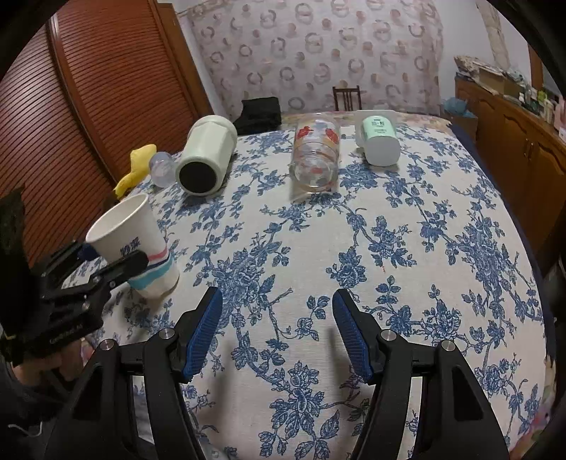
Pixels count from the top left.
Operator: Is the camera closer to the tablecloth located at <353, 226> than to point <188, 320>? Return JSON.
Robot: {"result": false}
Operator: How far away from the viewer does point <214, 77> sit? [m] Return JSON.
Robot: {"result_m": 1.745}
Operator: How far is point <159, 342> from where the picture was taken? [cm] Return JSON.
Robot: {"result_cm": 6.8}
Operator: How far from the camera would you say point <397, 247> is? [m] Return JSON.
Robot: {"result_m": 0.161}
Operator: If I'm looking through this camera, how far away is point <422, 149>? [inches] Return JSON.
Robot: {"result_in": 9.9}
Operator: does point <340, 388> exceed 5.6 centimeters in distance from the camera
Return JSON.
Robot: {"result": true}
